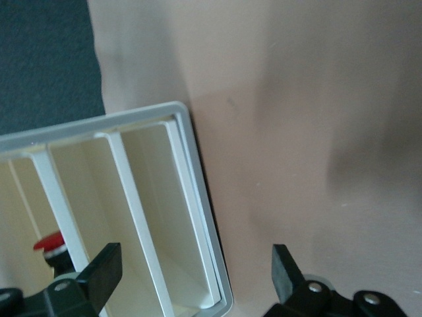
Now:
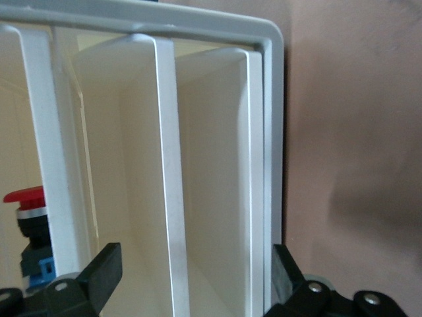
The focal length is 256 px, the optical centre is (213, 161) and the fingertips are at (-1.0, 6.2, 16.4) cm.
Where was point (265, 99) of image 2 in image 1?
[184, 145]
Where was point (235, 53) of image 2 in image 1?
[158, 125]
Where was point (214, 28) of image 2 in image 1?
[142, 117]
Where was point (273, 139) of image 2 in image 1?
[194, 169]
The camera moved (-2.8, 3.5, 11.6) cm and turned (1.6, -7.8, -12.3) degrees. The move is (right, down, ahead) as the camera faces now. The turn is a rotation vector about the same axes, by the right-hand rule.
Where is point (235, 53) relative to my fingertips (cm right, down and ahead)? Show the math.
Same point in image 1: (158, 125)
Lens distortion: small
Without the rotation = (158, 125) rotated by (-1.6, 7.8, 12.3) degrees = (201, 126)
Disparity in y = 126 − 53 = 73 px
Pixels from centre = 126 − 161 = -35 px
Depth = (focal length × move down − pixels from centre × move ahead) ÷ disparity = (256 × 3.5 − (-35) × 11.6) ÷ 73 = (896 − (-406)) ÷ 73 = 1302 ÷ 73 = 17.8 cm
Right of the camera = (x − centre x) × depth ÷ focal length = (235 − 213) × 17.8 ÷ 256 = 1.5 cm
Down from the camera = (y − centre y) × depth ÷ focal length = (53 − 161) × 17.8 ÷ 256 = -7.5 cm
Offset = (right, down, depth) − fingertips = (1.5, -7.5, 17.8) − (-1.0, 6.2, 16.4) = (2.5, -13.7, 1.4) cm
Between the fingers? no
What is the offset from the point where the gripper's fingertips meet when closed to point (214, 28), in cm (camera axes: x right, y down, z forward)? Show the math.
Same point in image 1: (142, 117)
Lens distortion: small
Without the rotation = (142, 117) rotated by (-1.6, 7.8, 12.3) degrees = (188, 115)
Disparity in y = 115 − 28 = 87 px
Pixels from centre = 115 − 161 = -46 px
Depth = (focal length × move down − pixels from centre × move ahead) ÷ disparity = (256 × 3.5 − (-46) × 11.6) ÷ 87 = (896 − (-533.6)) ÷ 87 = 1429.6 ÷ 87 = 16.4 cm
Right of the camera = (x − centre x) × depth ÷ focal length = (214 − 213) × 16.4 ÷ 256 = 0.1 cm
Down from the camera = (y − centre y) × depth ÷ focal length = (28 − 161) × 16.4 ÷ 256 = -8.5 cm
Offset = (right, down, depth) − fingertips = (0.1, -8.5, 16.4) − (-1.0, 6.2, 16.4) = (1.1, -14.7, 0.0) cm
Between the fingers? no
